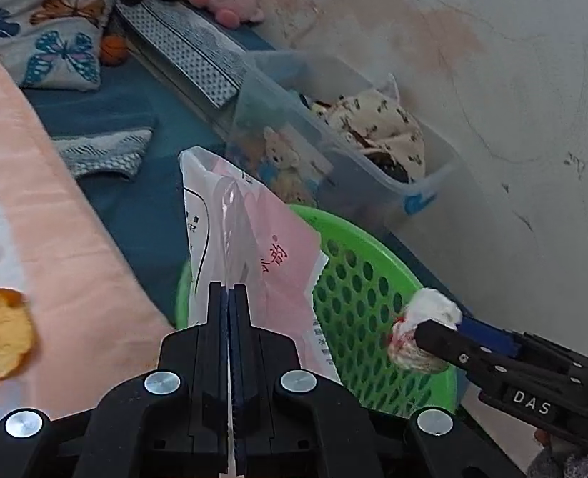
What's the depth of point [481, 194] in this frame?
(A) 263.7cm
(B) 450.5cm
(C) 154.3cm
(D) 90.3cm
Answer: (D)
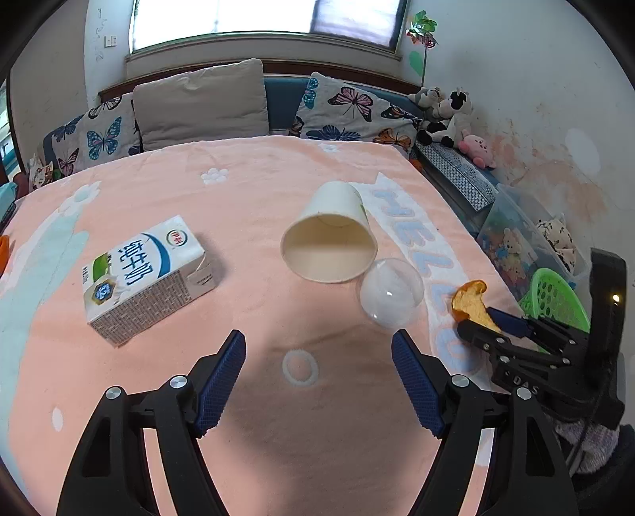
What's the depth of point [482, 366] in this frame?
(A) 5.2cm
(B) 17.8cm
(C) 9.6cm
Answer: (B)
